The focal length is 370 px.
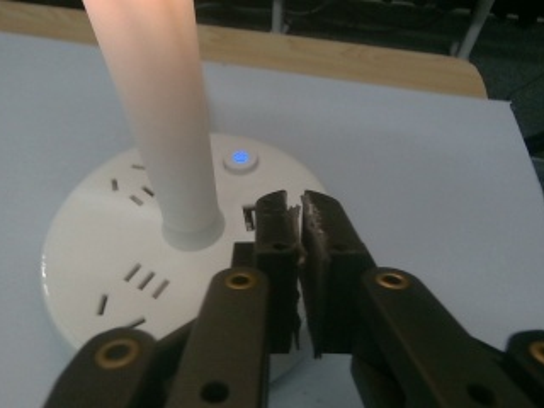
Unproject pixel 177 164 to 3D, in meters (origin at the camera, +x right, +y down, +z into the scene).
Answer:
(-0.028, -0.012, 0.107)

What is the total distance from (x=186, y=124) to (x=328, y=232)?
46 mm

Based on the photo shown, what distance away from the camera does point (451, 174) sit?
213 mm

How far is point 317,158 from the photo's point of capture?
0.22 m

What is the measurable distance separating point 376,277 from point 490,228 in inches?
5.77

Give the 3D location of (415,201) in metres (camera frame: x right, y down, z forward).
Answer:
(0.076, -0.001, 0.199)

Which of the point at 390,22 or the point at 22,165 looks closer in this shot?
the point at 22,165

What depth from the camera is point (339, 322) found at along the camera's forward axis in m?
0.08

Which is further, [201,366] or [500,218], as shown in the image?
[500,218]

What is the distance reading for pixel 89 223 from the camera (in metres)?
0.14

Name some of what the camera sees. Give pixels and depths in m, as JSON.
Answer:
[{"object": "small blue light", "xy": [238, 157], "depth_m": 0.170}, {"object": "white stem", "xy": [162, 111], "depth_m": 0.090}]

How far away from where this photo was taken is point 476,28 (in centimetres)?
137.2

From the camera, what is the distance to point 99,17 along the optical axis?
0.07m

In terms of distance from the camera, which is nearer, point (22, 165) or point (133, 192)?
point (133, 192)

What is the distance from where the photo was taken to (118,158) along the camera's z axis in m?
0.17

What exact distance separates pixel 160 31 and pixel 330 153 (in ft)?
0.51

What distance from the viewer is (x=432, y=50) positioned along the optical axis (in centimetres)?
150.6

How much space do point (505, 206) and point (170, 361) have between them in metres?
0.20
